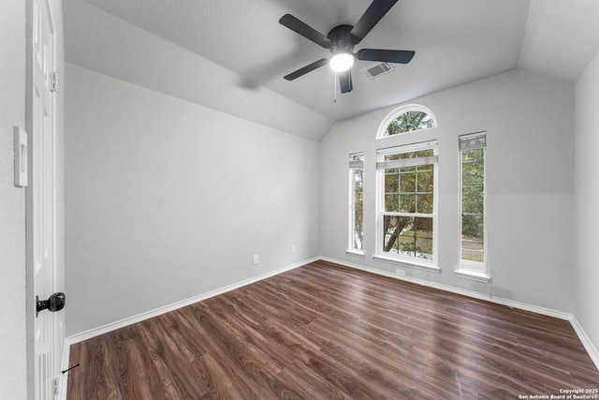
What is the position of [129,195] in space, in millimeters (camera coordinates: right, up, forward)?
(-1757, 48, 2295)

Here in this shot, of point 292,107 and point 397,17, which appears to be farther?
point 292,107

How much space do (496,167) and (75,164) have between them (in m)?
4.42

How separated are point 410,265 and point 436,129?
1.99m

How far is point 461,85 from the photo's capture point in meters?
2.86

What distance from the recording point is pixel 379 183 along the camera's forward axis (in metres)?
3.74

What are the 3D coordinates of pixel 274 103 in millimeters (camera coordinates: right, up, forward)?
(-365, 1418, 3264)

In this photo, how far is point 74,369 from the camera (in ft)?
5.53

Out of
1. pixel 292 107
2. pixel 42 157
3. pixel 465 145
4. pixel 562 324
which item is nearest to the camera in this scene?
pixel 42 157

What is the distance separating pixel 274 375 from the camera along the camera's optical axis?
1.66m

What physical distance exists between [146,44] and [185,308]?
2.76m

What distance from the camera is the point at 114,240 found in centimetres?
220

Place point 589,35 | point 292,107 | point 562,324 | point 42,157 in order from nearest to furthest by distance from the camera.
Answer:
point 42,157, point 589,35, point 562,324, point 292,107

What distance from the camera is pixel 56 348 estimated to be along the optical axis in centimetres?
139

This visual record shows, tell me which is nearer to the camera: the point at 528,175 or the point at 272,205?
the point at 528,175

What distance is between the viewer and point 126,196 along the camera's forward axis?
2277mm

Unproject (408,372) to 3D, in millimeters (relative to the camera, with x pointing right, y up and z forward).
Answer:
(820, -1296, 1669)

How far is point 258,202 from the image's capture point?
3.48m

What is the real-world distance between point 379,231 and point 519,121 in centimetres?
220

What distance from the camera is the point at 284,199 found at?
12.7ft

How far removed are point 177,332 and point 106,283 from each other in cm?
83

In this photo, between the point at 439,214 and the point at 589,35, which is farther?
the point at 439,214

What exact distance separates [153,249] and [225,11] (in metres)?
2.40
